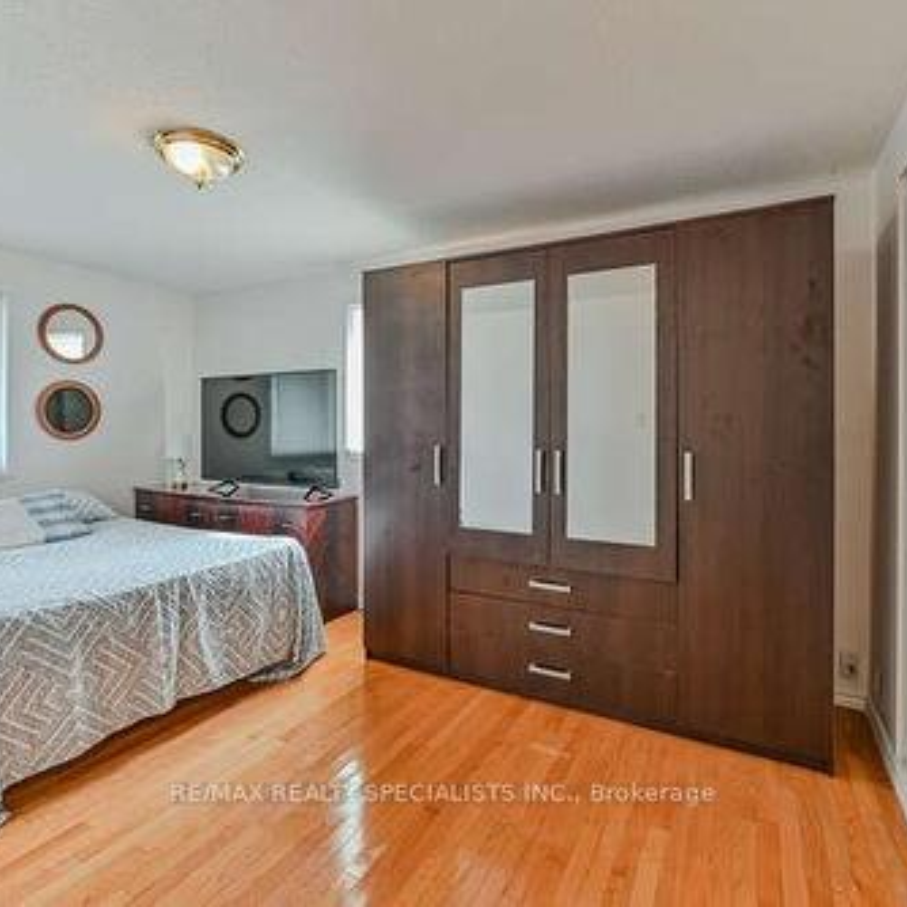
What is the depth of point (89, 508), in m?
3.664
